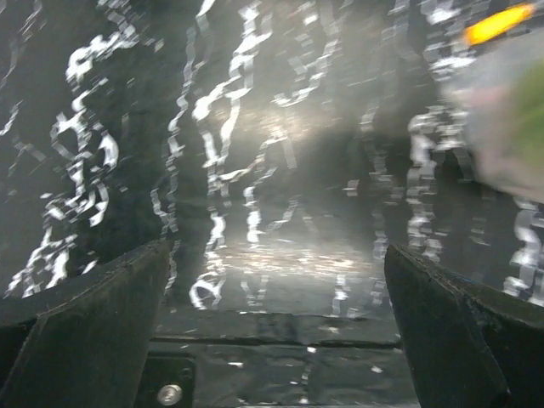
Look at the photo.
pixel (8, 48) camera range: 30.1 cm
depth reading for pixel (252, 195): 34.5 cm
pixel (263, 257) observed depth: 35.2 cm
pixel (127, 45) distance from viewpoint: 31.6 cm
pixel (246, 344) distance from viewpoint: 36.1 cm
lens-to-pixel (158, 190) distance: 33.1 cm
